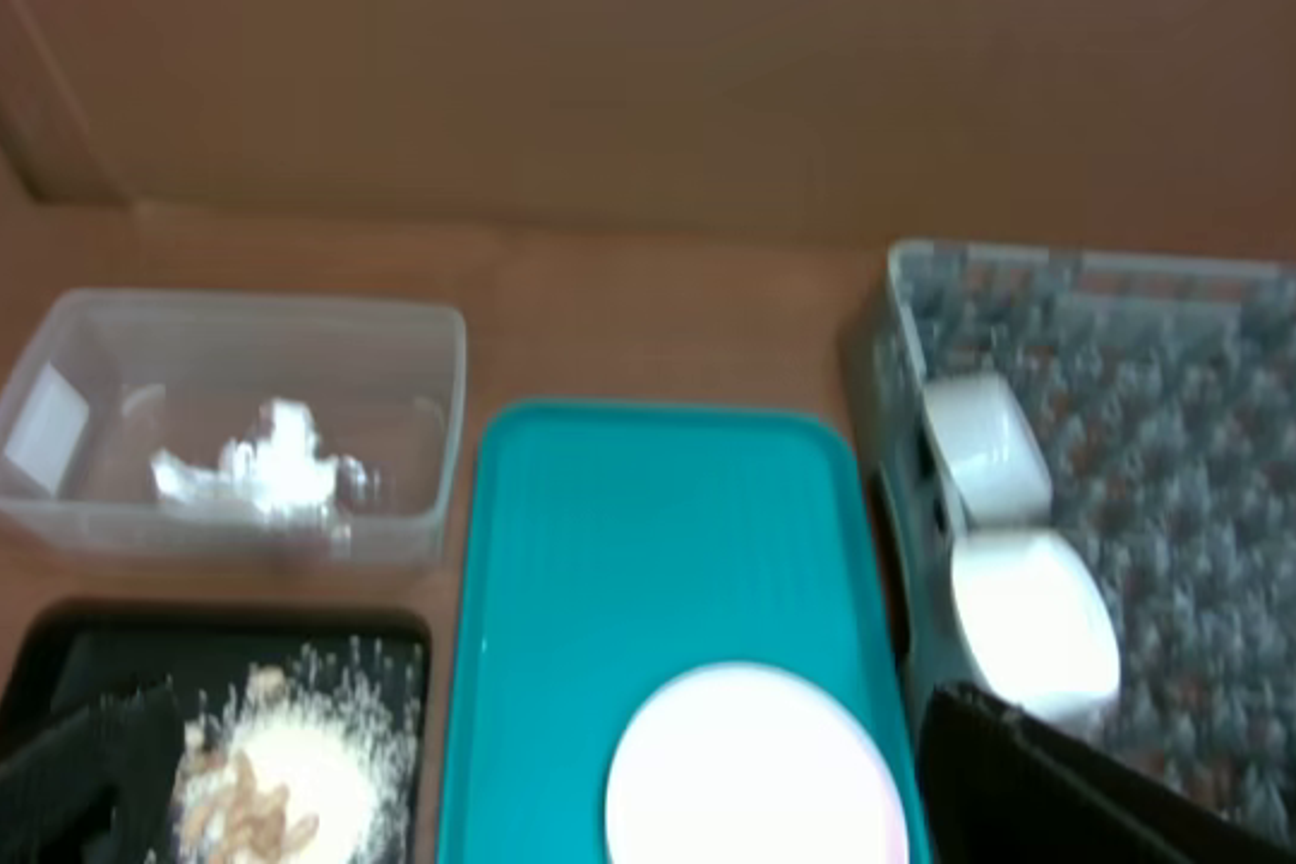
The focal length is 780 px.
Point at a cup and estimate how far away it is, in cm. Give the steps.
Position in the image: (985, 445)
Endpoints: (944, 470), (1029, 430)
Size in pixels = √((1029 - 944)² + (470 - 430)²) = 94 px
True size ≈ 5.9 cm
Distance = focal length × true size / size in pixels = 780 × 5.9 / 94 = 49.0 cm
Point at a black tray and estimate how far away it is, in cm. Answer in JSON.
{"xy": [104, 646], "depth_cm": 54.1}
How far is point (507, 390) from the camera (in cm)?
67.6
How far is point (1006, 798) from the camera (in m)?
0.078
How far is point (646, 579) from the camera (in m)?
0.583
